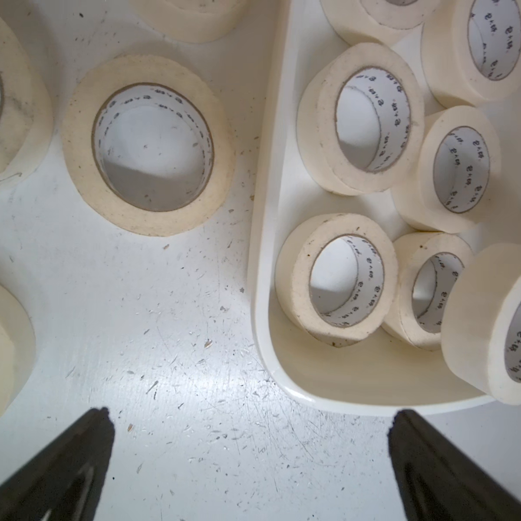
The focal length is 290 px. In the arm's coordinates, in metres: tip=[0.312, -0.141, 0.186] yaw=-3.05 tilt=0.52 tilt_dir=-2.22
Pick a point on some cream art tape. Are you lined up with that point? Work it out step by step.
Cream art tape: at (370, 71)
Where the gripper would land: (181, 303)
Error right in the image ~ 0.159 m
Error up in the image ~ 0.186 m
Image right, in the arm's axes = (cos(yaw), sin(yaw)) = (cos(-3.05), sin(-3.05)) = (-0.996, -0.091)
Image up, in the arm's axes = (-sin(yaw), cos(yaw)) = (0.091, -0.996)
Move = error right * image right + error up * image up = 0.159 * (-0.996, -0.091) + 0.186 * (0.091, -0.996) = (-0.141, -0.200) m
New position = tip + move = (0.312, -0.141) + (-0.141, -0.200) = (0.171, -0.341) m
Distance to move = sqrt((-0.141)**2 + (-0.200)**2) = 0.245 m
Lined up (within 0.02 m)? 0.245 >= 0.02, so no
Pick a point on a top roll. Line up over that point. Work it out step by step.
Top roll: at (477, 37)
Where the gripper would land: (181, 303)
Error right in the image ~ 0.317 m
Error up in the image ~ 0.253 m
Image right, in the arm's axes = (cos(yaw), sin(yaw)) = (cos(-3.05), sin(-3.05)) = (-0.996, -0.091)
Image up, in the arm's axes = (-sin(yaw), cos(yaw)) = (0.091, -0.996)
Move = error right * image right + error up * image up = 0.317 * (-0.996, -0.091) + 0.253 * (0.091, -0.996) = (-0.293, -0.281) m
New position = tip + move = (0.312, -0.141) + (-0.293, -0.281) = (0.019, -0.422) m
Distance to move = sqrt((-0.293)**2 + (-0.281)**2) = 0.406 m
Lined up already (within 0.02 m)? 0.406 >= 0.02, so no
